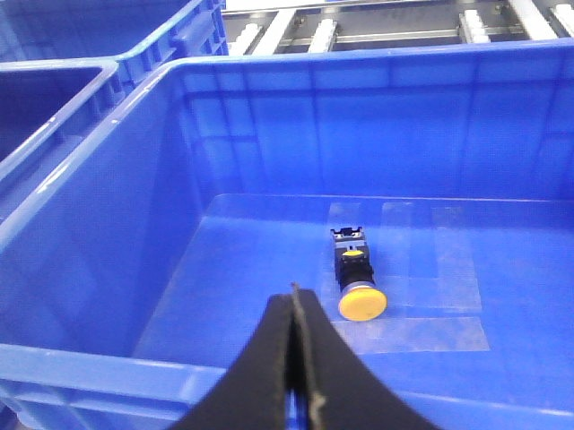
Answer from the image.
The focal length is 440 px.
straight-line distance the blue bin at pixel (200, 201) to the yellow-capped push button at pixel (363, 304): 22 cm
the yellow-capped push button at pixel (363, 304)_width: 4 cm
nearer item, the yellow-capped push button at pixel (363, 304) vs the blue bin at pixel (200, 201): the yellow-capped push button
